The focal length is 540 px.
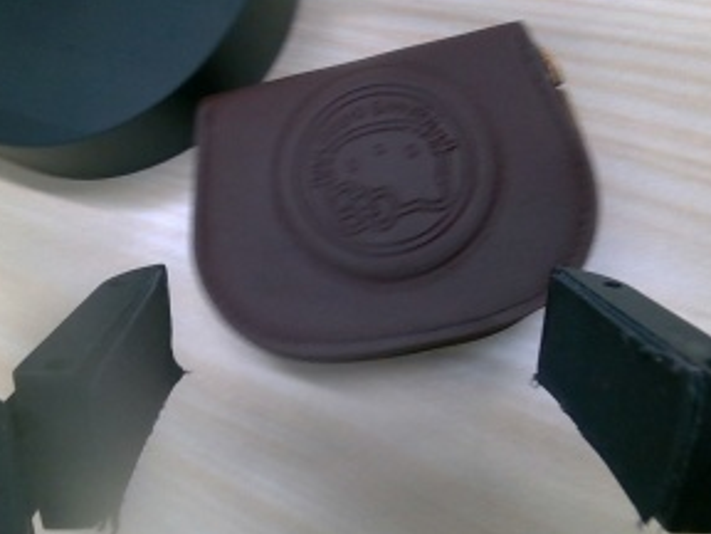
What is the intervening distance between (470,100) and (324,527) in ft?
0.41

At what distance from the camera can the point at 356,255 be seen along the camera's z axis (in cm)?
14.0

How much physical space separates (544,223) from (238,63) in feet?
0.34

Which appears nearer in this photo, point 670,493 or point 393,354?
point 670,493

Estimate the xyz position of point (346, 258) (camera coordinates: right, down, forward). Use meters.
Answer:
(-0.003, -0.002, 0.140)

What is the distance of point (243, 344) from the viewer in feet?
0.55

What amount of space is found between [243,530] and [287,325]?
0.07 m

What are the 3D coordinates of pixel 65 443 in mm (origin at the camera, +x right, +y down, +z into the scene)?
(-37, 22, 65)

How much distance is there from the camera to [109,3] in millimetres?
201

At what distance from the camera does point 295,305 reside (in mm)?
139

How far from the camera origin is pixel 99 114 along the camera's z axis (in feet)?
0.63

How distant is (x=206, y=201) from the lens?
150 millimetres

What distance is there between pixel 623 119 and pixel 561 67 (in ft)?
0.08

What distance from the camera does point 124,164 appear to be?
0.586 feet

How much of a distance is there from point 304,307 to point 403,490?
0.06m

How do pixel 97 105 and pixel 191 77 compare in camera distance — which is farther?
pixel 97 105

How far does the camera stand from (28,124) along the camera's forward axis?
196mm

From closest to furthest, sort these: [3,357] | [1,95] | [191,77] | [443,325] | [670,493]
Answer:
[670,493] < [443,325] < [191,77] < [3,357] < [1,95]

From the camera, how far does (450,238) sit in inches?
5.45

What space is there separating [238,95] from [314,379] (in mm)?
88

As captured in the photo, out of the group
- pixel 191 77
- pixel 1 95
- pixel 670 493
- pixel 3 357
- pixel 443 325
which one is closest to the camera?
pixel 670 493

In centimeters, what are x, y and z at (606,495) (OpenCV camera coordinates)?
(6.5, 6.0, 14.6)

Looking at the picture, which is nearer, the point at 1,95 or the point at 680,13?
the point at 680,13
